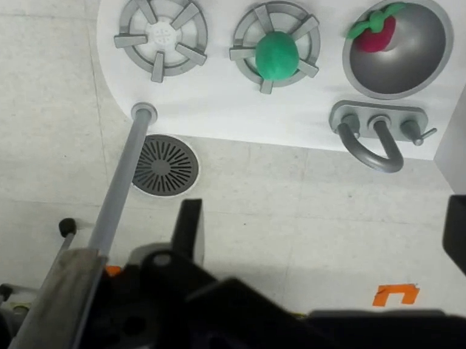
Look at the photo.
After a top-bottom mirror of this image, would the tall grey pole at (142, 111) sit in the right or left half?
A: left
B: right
A
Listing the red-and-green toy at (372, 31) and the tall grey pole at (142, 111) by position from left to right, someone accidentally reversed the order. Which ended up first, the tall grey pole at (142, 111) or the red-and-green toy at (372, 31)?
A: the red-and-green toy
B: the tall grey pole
A
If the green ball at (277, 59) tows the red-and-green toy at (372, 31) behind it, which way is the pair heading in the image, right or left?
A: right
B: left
B
